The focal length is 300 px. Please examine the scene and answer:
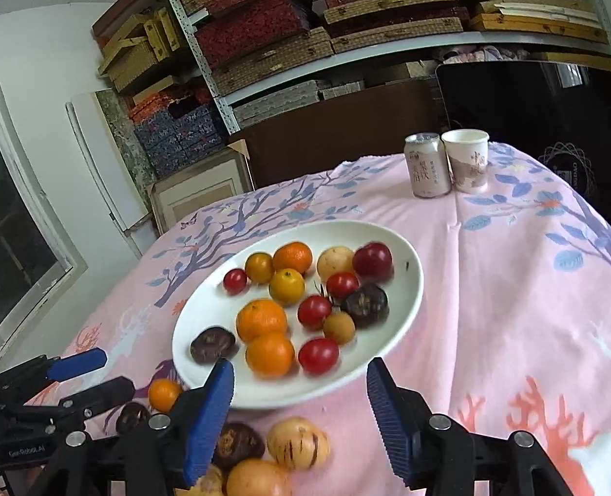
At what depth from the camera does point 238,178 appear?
132.4 centimetres

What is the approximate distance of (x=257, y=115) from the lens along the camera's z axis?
1.273 metres

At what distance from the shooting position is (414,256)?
265mm

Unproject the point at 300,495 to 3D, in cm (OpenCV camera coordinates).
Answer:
(-0.3, 15.6, 14.3)

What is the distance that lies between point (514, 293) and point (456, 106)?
968mm

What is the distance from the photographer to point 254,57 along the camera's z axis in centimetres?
107.1

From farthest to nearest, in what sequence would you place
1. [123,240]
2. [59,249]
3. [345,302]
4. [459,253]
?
[123,240] → [59,249] → [459,253] → [345,302]

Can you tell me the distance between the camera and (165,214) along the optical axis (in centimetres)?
150.6

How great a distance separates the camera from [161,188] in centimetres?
148.2

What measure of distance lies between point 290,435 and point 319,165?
1.200 meters

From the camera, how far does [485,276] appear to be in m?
0.247

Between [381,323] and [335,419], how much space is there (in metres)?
0.090

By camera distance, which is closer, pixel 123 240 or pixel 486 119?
pixel 486 119

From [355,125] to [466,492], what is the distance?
123.7 centimetres

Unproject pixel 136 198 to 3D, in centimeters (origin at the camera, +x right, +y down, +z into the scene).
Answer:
(-94.4, -30.5, 148.7)

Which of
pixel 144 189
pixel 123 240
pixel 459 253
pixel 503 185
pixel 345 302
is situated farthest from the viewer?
pixel 144 189

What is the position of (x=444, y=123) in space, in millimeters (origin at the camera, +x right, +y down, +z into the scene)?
(538, -505, 1023)

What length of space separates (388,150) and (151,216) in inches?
51.44

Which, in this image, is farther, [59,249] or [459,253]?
[59,249]

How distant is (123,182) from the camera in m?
1.409

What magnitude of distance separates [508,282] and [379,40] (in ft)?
3.659

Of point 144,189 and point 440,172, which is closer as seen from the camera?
point 440,172

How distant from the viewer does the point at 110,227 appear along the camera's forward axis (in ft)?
4.362
